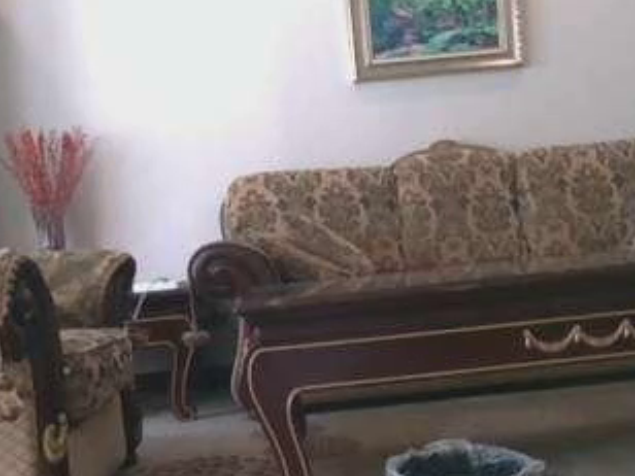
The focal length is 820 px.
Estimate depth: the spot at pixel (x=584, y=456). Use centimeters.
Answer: 206.5 cm
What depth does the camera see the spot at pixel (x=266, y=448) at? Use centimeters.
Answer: 246.5 cm
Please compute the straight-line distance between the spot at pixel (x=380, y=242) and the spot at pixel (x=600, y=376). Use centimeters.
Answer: 111.0 cm
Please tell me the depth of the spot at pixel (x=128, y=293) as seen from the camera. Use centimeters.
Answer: 242.7 cm
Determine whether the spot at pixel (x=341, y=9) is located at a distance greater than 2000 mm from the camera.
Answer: yes
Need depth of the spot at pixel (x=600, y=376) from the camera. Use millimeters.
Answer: 2827 mm
